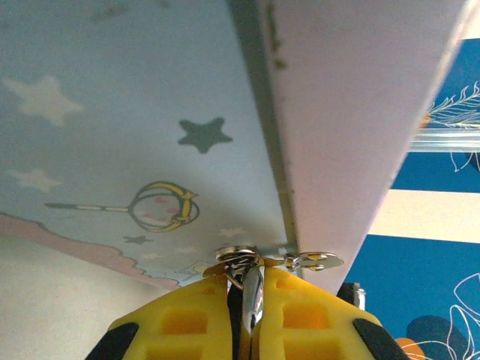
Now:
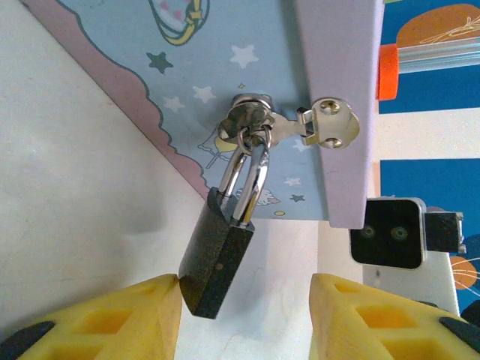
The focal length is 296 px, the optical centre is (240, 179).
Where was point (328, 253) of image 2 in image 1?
hidden
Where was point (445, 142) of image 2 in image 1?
[397, 221]
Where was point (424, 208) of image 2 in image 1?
hidden
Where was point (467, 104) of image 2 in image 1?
[415, 188]
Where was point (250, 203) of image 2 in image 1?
moved
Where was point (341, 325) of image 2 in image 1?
on the gripper
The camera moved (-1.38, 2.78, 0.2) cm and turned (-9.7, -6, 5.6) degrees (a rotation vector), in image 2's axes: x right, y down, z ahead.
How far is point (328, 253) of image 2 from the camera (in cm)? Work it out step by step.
In image 1: hidden, so can't triangulate
Depth by eye ≈ 63.7 cm
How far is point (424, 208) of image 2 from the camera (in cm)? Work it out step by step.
In image 1: hidden, so can't triangulate
Depth by eye ≈ 17.7 cm
